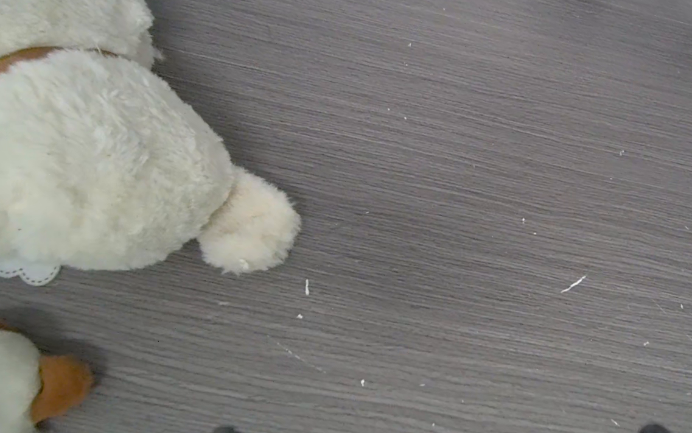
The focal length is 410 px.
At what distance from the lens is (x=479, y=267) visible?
0.278 meters

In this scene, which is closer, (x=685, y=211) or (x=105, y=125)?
(x=105, y=125)

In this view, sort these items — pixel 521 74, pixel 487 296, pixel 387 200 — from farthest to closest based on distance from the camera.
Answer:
pixel 521 74 → pixel 387 200 → pixel 487 296

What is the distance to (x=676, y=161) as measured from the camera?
30.6 centimetres

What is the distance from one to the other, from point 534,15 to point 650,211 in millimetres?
214

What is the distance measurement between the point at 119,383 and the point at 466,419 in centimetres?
20.4

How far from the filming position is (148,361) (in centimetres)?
26.8

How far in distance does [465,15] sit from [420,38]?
5.7 centimetres

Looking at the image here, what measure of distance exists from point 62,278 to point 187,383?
4.06 inches

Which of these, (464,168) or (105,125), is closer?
(105,125)

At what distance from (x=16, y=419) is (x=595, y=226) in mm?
370

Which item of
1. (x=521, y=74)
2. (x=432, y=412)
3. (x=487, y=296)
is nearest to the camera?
(x=432, y=412)

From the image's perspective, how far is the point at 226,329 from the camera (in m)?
0.272

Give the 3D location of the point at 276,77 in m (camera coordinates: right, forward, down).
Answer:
(-0.052, 0.353, -0.107)

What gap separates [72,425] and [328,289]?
152 mm

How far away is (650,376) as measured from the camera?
0.789 feet

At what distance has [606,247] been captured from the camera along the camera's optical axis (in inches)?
10.98

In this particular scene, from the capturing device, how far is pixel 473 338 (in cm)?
26.0

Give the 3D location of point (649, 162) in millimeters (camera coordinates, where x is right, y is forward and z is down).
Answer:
(259, 307, -44)

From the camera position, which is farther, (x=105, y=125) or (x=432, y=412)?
(x=432, y=412)

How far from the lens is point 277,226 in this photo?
0.277 metres

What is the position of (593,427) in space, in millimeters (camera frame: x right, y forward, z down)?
(157, 232, 126)

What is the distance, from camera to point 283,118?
13.24 inches
